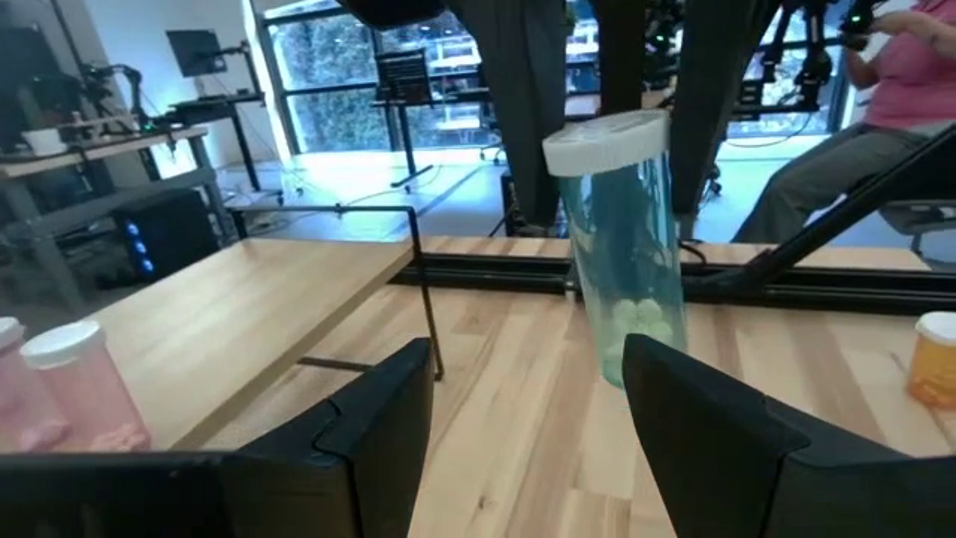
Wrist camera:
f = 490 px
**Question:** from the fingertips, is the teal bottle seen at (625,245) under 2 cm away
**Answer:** No.

